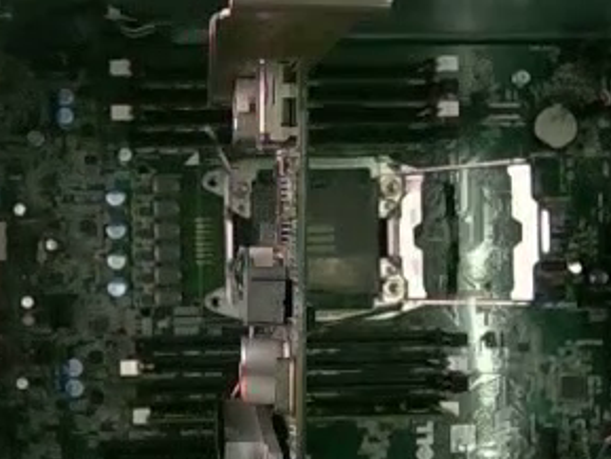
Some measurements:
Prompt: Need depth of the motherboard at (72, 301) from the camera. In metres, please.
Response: The motherboard at (72, 301) sits about 0.376 metres away.

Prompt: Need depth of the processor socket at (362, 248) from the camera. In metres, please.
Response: The processor socket at (362, 248) sits about 0.391 metres away.

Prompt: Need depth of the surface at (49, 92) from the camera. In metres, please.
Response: The surface at (49, 92) sits about 0.380 metres away.

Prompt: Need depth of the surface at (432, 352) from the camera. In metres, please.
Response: The surface at (432, 352) sits about 0.393 metres away.

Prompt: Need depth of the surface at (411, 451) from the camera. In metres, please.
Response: The surface at (411, 451) sits about 0.392 metres away.

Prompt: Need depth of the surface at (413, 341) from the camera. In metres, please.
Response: The surface at (413, 341) sits about 0.392 metres away.

